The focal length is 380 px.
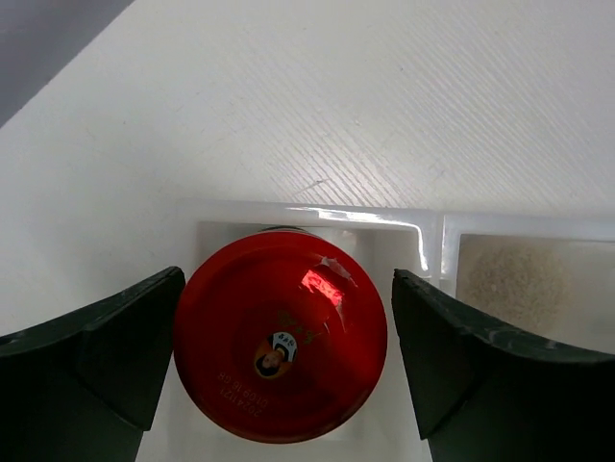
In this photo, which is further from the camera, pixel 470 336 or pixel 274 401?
pixel 274 401

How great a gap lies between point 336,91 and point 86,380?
219 mm

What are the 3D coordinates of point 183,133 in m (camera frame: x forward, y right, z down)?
(0.245, -0.076, -0.066)

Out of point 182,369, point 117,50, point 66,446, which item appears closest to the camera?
point 66,446

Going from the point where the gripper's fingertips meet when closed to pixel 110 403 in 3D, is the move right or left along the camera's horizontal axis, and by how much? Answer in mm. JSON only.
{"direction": "left", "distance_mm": 42}

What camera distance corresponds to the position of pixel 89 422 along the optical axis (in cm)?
8.5

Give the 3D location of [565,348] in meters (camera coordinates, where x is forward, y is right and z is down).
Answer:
(0.074, 0.052, 0.022)

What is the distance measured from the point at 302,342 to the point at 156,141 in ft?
0.618

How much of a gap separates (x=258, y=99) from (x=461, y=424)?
217 mm

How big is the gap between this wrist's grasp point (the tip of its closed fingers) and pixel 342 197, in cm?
11.3

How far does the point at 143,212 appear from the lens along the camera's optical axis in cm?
24.6

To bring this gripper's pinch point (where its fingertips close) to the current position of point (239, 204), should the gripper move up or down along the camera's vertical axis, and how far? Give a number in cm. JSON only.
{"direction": "up", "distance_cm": 3.6}

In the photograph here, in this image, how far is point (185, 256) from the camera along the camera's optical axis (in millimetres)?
247

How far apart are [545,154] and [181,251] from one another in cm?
25.2

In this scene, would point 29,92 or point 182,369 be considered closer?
point 182,369

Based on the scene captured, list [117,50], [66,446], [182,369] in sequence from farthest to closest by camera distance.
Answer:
[117,50]
[182,369]
[66,446]

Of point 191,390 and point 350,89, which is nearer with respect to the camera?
point 191,390

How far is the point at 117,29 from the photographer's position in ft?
0.797

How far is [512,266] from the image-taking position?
221 millimetres

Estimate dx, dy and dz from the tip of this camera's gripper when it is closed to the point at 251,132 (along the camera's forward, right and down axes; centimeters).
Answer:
(9.7, -2.7, -8.3)

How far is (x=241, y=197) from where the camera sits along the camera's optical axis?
0.812ft

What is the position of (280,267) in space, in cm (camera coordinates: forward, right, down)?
(11.1, -0.6, 1.0)

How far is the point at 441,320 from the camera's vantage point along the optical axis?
9.7cm

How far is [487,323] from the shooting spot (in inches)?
3.54

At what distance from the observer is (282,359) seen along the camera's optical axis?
111 millimetres

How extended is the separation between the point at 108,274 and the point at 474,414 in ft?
0.768

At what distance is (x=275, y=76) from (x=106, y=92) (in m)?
0.111
